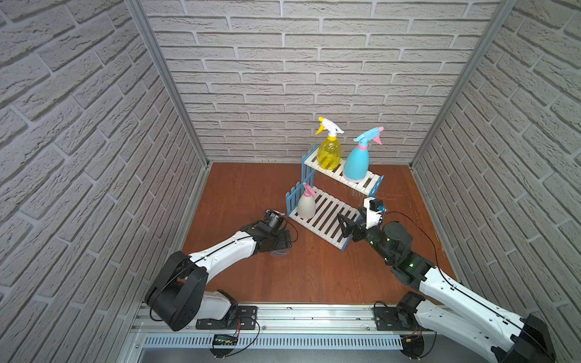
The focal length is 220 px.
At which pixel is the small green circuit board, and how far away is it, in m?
(218, 339), 0.734 m
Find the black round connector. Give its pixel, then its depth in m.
(413, 346), 0.711 m
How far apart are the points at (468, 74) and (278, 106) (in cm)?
77.3
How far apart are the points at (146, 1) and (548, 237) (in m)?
1.385
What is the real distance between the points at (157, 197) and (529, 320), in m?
1.105
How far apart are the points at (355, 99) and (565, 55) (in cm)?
60.0
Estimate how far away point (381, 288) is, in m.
0.821
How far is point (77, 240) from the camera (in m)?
0.544
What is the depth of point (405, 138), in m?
1.148
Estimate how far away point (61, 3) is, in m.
0.494
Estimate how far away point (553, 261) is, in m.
0.578
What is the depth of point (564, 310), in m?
0.556
